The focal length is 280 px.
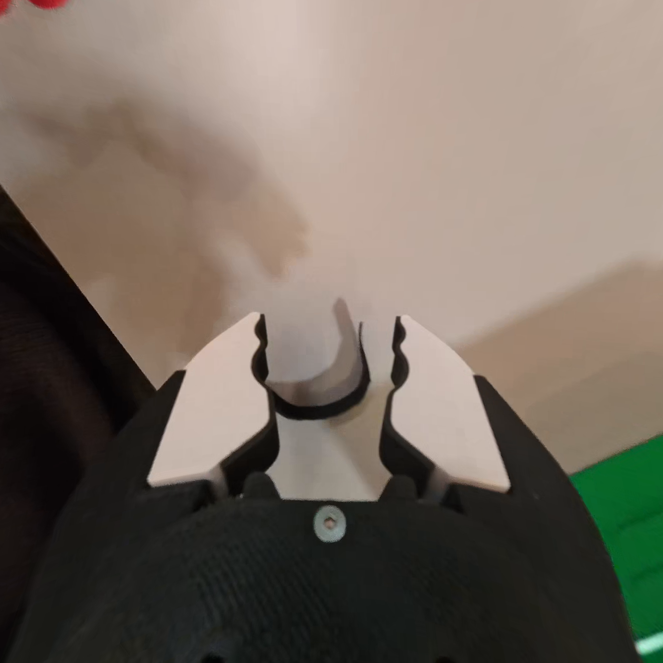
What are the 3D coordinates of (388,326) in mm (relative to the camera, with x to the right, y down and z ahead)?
(42, -4, 208)

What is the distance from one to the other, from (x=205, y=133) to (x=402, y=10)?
0.15 m

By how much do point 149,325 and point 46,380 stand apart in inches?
3.97

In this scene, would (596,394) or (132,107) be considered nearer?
(132,107)

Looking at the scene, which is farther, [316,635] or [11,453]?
[11,453]

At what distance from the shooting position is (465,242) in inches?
7.78

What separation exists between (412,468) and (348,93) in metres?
0.22

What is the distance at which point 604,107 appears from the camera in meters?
0.18

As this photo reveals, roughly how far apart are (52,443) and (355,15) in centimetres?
37.7

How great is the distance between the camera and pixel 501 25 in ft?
0.57

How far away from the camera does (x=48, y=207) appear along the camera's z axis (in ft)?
0.64

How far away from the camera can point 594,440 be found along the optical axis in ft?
0.72

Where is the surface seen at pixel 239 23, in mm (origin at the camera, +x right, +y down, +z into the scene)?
(-58, -194, 176)

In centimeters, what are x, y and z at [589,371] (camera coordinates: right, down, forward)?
(19.6, 3.0, 21.2)

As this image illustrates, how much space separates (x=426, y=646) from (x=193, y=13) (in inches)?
11.65

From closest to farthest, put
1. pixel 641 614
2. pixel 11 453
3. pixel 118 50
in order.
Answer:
pixel 641 614 → pixel 118 50 → pixel 11 453

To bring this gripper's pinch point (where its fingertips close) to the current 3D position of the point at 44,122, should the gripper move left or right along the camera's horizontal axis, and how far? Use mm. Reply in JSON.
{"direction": "left", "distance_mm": 192}

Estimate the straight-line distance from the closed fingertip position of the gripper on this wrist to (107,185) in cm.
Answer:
18.6

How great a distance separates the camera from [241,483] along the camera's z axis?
2.70 inches

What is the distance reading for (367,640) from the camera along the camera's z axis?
38mm

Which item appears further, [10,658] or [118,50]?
[118,50]

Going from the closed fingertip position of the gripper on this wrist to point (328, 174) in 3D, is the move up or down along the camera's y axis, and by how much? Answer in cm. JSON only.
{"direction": "up", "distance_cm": 10.1}

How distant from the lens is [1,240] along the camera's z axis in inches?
9.94

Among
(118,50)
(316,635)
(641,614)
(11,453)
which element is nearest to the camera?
(316,635)

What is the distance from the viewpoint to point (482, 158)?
0.618 feet

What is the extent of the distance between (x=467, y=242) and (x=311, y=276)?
0.11 metres

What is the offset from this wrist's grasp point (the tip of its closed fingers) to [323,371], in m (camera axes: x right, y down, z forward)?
(-0.006, 0.038, 0.068)
